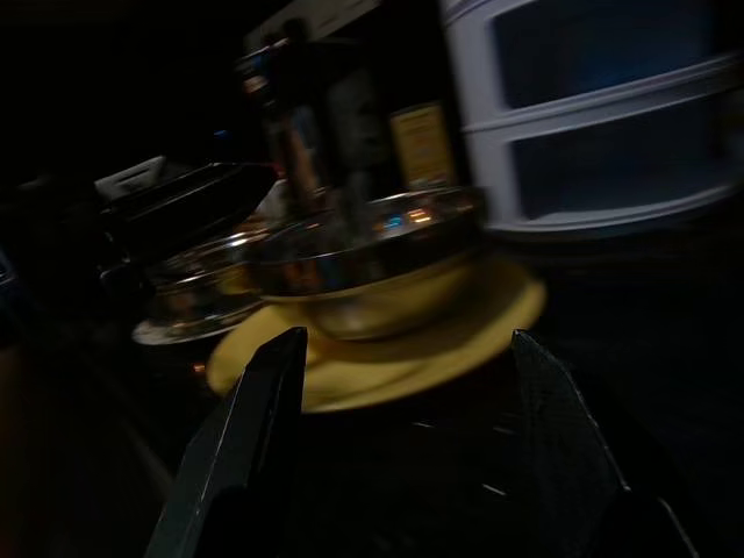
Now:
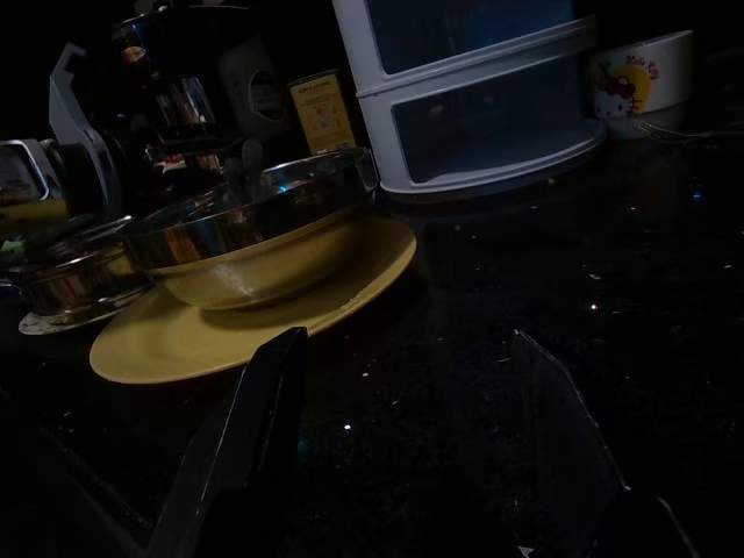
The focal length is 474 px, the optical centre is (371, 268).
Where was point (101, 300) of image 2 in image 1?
[212, 317]
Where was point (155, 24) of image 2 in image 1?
[272, 58]
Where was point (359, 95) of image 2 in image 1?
[467, 130]
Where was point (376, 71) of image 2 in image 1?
[489, 107]
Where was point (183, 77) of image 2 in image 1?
[295, 106]
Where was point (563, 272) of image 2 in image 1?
[714, 339]
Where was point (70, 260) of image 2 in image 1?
[188, 277]
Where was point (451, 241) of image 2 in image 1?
[569, 288]
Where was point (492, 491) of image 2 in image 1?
out of view
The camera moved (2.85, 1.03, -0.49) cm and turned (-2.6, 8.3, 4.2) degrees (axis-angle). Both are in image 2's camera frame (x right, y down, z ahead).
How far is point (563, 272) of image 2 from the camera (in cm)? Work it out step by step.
In image 1: (714, 339)
Lens distortion: small
Without the rotation = (714, 339) rotated by (2.6, -8.3, -4.2) degrees = (621, 291)
Shift in x = 621 - 563 = 58 px
Pixels from centre = 621 - 371 = 250 px
Depth = (focal length × move right - pixels from centre × move ahead) / shift = (474 × 2.85 - 250 × (-0.49)) / 58 = (1350.9 - (-122.5)) / 58 = 1473.4 / 58 = 25.4 cm
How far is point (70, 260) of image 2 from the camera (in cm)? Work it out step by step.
In image 1: (188, 277)
Lens distortion: small
Without the rotation = (188, 277) rotated by (2.6, -8.3, -4.2) degrees = (104, 272)
Shift in x = 104 - 70 = 34 px
Pixels from centre = 104 - 371 = -267 px
Depth = (focal length × move right - pixels from centre × move ahead) / shift = (474 × 2.85 - (-267) × (-0.49)) / 34 = (1350.9 - 130.83) / 34 = 1220.07 / 34 = 35.9 cm
